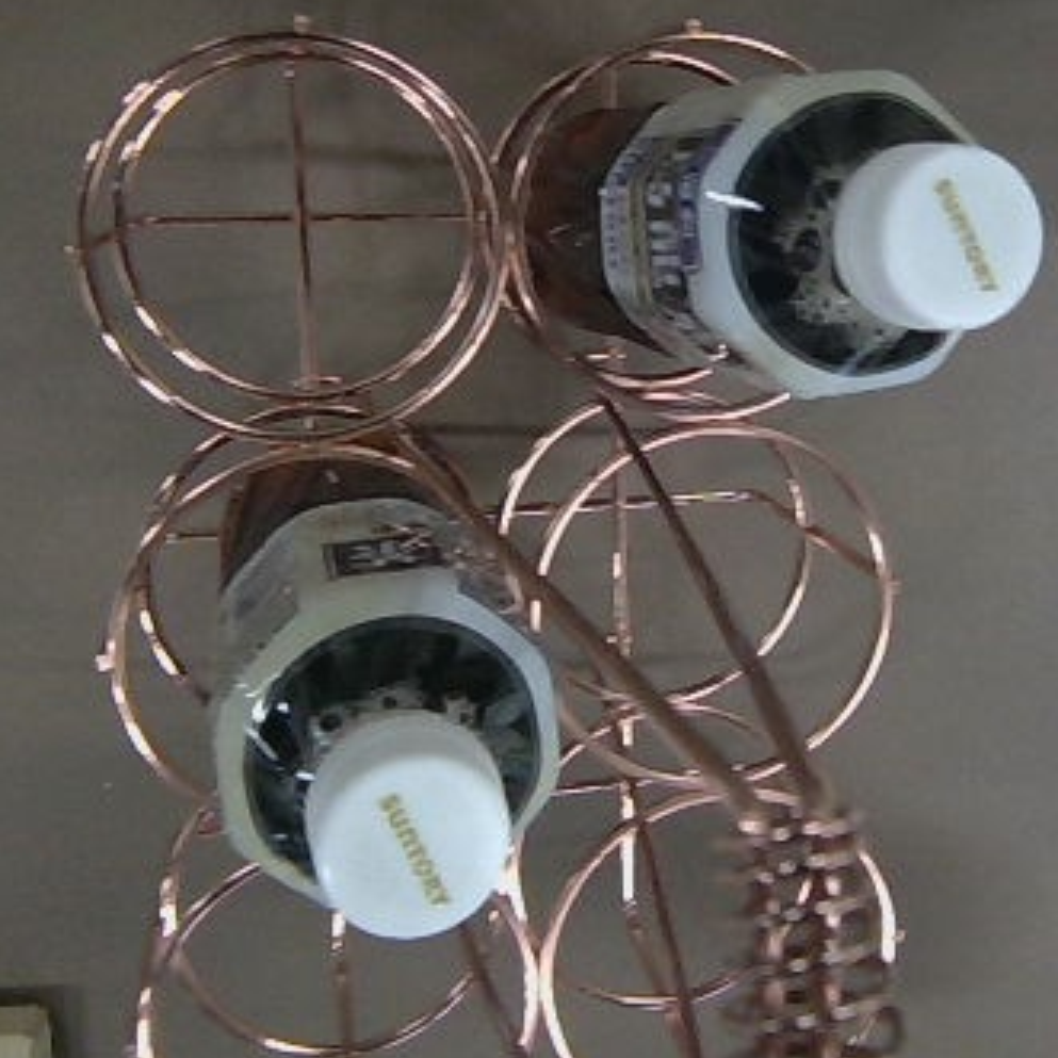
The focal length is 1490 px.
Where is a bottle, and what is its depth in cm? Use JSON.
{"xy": [378, 621], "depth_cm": 29.0}
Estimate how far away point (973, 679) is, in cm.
51.7
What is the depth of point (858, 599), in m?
0.503
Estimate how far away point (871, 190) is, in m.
0.255
